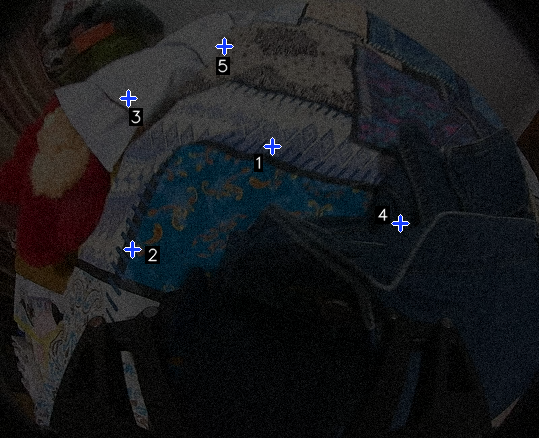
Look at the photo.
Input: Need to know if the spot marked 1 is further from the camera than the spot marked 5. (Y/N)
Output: N.
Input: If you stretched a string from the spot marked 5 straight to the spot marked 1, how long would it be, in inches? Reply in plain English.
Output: Looks like 10.1 inches.
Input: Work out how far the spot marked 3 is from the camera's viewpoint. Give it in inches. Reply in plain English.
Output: It's roughly 7.5 inches from the lens.
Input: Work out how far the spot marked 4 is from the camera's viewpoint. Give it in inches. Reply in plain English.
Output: Around 4.7 inches.
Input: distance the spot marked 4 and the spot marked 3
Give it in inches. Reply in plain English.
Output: Straight line: 12.8 inches.
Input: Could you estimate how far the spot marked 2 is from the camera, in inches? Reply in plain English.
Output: 4.2 inches or so.
